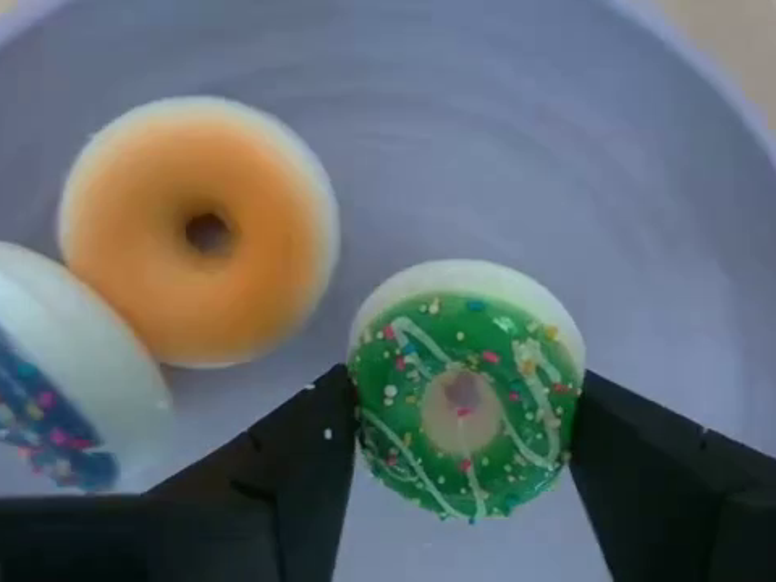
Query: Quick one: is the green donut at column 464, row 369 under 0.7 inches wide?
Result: nope
